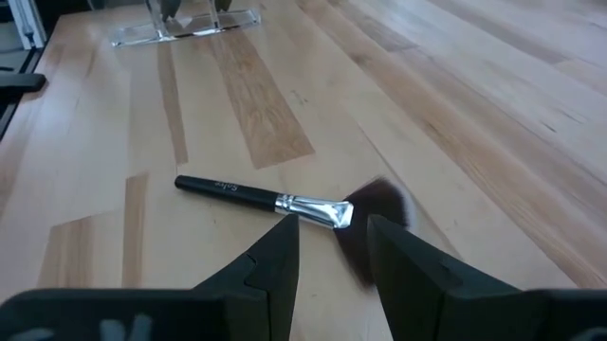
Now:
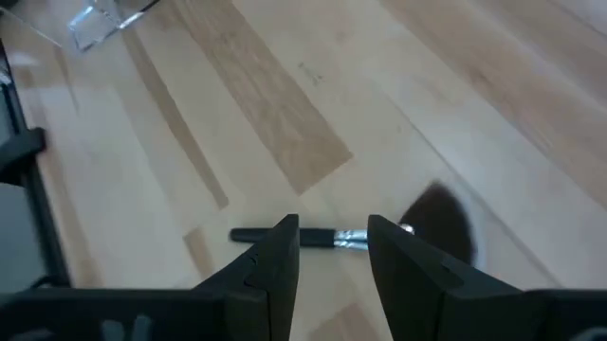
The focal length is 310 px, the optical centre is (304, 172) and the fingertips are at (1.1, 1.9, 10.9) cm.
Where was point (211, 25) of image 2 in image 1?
[234, 55]
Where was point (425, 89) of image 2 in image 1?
[386, 124]
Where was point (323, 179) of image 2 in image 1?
[283, 163]
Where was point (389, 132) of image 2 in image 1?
[350, 143]
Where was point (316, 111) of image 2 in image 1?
[295, 119]
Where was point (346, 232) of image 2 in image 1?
[289, 196]
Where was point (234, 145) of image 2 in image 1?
[214, 125]
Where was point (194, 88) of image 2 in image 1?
[200, 86]
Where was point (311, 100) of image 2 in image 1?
[293, 112]
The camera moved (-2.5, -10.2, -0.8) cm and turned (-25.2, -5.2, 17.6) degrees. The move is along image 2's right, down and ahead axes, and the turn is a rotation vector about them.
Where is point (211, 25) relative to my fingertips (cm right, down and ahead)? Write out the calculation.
Same point in image 1: (234, 55)
Lens distortion: small
With the camera's turn undone = (234, 55) rotated by (25.2, 5.2, -17.6) degrees = (181, -103)
Shift in y = -103 − 25 = -128 px
Pixels from centre = -103 − 172 = -275 px
Depth = (focal length × move down − pixels from centre × move ahead) ÷ shift = (310 × (-10.2) − (-275) × (-0.8)) ÷ (-128) = (-3162 − 220) ÷ (-128) = -3382 ÷ (-128) = 26.4 cm
Right of the camera ≈ -8.0 cm
Down from the camera ≈ -12.7 cm
From the fingertips = (right, down, depth) − fingertips = (-8.0, -12.7, 26.4) − (1.1, 1.9, 10.9) = (-9.1, -14.6, 15.5) cm
Between the fingers? no
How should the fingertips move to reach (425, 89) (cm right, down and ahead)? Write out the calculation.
Same point in image 1: (386, 124)
Lens distortion: small
With the camera's turn undone = (386, 124) rotated by (25.2, 5.2, -17.6) degrees = (391, -75)
Shift in y = -75 − 89 = -164 px
Pixels from centre = -75 − 172 = -247 px
Depth = (focal length × move down − pixels from centre × move ahead) ÷ shift = (310 × (-10.2) − (-247) × (-0.8)) ÷ (-164) = (-3162 − 197.6) ÷ (-164) = -3359.6 ÷ (-164) = 20.5 cm
Right of the camera = (x − centre x) × depth ÷ focal length = (425 − 304) × 20.5 ÷ 310 = 8.0 cm
Down from the camera = (y − centre y) × depth ÷ focal length = (89 − 172) × 20.5 ÷ 310 = -5.5 cm
From the fingertips = (right, down, depth) − fingertips = (8.0, -5.5, 20.5) − (1.1, 1.9, 10.9) = (6.9, -7.4, 9.6) cm
Between the fingers? no
